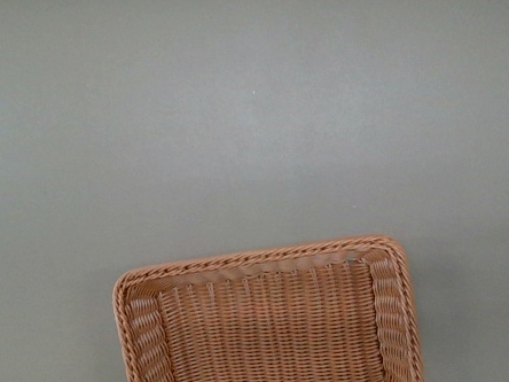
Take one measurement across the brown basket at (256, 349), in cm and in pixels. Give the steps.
Real span ≈ 34.1 cm
Opposite edges: (127, 371), (417, 332)
Span in the image = sqrt((417 - 127)^2 + (371 - 332)^2) = 293 px
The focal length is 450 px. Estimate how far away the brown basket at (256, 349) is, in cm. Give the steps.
Depth = focal length * real span / span in the image = 450 * 34.1 / 293 = 52.4 cm
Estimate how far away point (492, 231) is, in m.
0.545
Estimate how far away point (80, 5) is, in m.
0.546
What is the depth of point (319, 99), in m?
0.541
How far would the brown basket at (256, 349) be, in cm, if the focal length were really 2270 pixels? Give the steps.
Depth = focal length * real span / span in the image = 2270 * 34.1 / 293 = 264.2 cm
